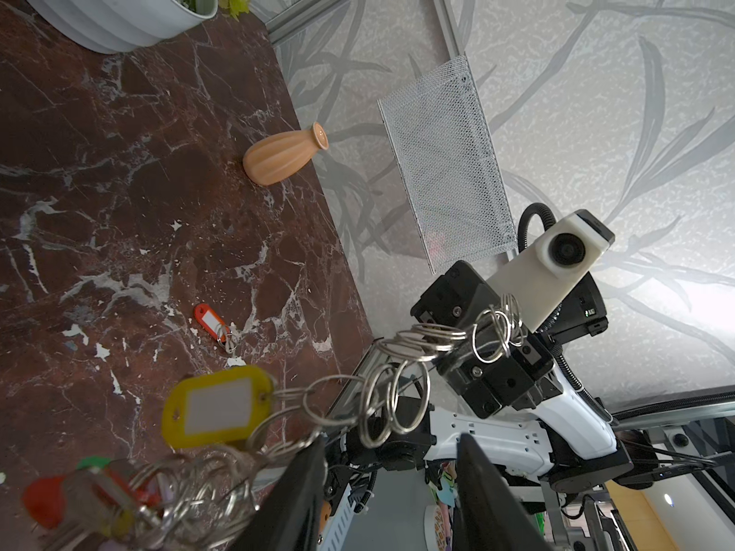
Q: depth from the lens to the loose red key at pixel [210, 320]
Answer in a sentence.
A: Seen from the camera, the loose red key at pixel [210, 320] lies at a depth of 35.9 cm.
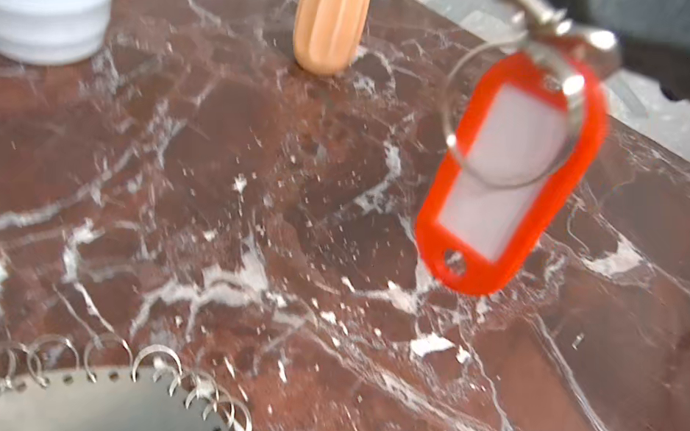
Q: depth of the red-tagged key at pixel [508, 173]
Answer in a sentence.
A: Seen from the camera, the red-tagged key at pixel [508, 173] lies at a depth of 9.3 cm.
